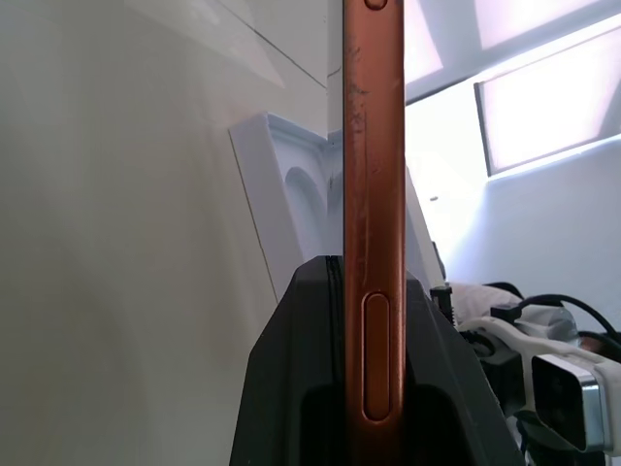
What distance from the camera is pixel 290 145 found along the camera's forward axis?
0.922 feet

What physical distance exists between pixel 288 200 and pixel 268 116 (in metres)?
0.053

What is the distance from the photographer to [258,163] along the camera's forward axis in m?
0.220

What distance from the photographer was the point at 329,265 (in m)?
0.084

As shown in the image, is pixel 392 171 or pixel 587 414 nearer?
pixel 392 171

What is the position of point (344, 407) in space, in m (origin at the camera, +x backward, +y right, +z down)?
(-0.059, 0.005, 0.027)

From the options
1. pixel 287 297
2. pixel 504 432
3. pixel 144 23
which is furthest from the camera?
pixel 144 23

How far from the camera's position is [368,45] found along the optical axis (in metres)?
0.060

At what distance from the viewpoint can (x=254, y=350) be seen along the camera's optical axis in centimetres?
6.7

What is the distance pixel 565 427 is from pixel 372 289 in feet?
0.714

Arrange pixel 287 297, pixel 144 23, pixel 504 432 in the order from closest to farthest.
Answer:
pixel 504 432 → pixel 287 297 → pixel 144 23

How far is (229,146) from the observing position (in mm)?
220

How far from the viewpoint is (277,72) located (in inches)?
12.54

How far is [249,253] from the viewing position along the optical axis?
20.8 cm

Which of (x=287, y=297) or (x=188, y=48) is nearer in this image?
(x=287, y=297)

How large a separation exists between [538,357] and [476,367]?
0.641ft

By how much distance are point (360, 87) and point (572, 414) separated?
223mm

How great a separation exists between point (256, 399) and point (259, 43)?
0.304 metres

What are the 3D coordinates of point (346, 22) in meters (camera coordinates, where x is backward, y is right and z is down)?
(-0.061, 0.006, -0.034)

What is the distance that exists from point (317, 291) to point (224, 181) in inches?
5.76

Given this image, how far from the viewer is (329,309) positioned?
71 mm

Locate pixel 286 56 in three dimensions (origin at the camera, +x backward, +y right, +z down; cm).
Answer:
(-35.1, -2.3, -16.5)

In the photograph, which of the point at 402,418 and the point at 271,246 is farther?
the point at 271,246
